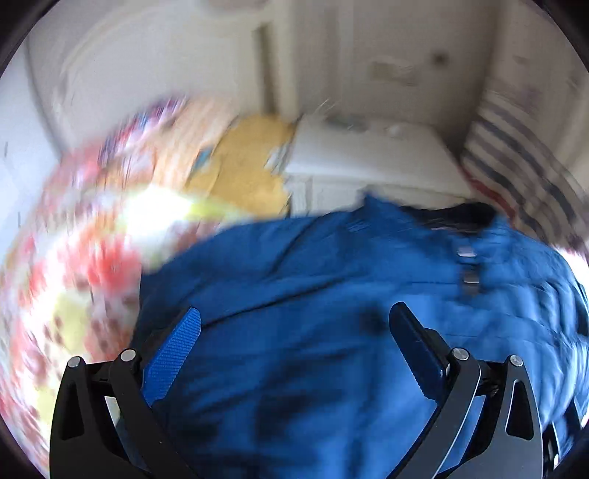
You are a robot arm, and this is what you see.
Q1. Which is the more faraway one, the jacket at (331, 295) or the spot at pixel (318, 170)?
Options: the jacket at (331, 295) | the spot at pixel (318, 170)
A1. the spot at pixel (318, 170)

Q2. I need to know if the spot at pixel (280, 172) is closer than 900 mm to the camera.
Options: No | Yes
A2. Yes

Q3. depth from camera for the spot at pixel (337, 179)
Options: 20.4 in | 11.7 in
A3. 20.4 in

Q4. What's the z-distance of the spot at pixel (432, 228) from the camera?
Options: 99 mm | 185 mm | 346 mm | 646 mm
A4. 185 mm

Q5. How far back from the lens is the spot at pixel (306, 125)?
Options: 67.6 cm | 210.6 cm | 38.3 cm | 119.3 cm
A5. 67.6 cm

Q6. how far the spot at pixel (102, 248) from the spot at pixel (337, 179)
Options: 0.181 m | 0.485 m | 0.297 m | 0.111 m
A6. 0.485 m

